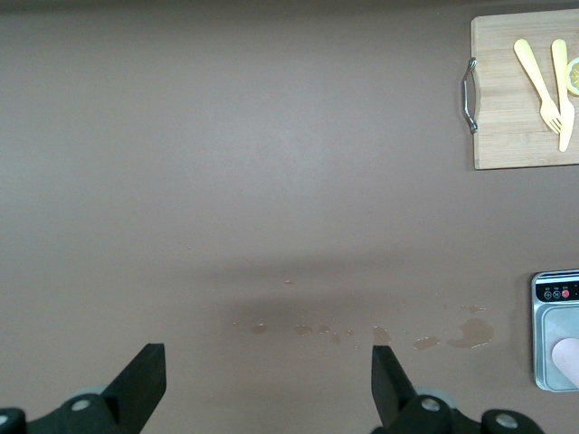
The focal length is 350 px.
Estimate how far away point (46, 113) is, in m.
0.57
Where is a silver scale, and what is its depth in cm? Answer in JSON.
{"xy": [555, 288], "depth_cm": 57.0}
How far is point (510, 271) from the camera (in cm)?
58.8
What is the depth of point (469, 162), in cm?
57.4
